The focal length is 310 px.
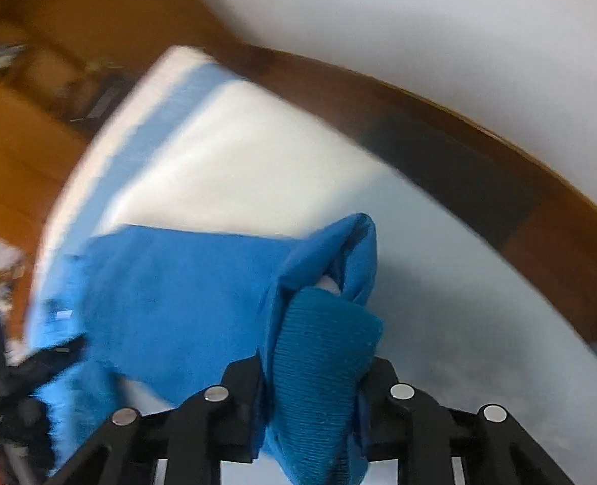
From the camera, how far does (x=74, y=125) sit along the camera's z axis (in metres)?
1.608

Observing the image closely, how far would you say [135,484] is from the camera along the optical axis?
0.048m

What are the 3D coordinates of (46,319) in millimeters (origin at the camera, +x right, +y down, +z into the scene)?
(-521, 151, 465)

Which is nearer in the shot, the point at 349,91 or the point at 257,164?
the point at 257,164

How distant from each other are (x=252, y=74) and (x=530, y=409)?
212.9cm

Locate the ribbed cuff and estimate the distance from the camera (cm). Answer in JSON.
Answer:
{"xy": [322, 356], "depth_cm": 9.0}

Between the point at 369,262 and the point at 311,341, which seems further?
the point at 369,262

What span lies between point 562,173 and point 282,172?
71.3 cm

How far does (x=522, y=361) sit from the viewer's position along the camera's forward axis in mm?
105

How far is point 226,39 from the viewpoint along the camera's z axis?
2.057 metres

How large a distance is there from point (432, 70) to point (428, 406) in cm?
89.2

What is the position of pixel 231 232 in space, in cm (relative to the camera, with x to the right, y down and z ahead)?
(-5.4, -0.9, 24.7)

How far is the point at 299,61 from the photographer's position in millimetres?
1535

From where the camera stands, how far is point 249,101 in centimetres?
32.5

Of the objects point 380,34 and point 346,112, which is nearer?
point 380,34

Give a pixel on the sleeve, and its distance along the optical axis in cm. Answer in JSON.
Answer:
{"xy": [186, 295], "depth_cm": 21.9}

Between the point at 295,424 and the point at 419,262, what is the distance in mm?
106

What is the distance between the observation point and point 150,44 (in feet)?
6.442

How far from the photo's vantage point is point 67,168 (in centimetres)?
170.0
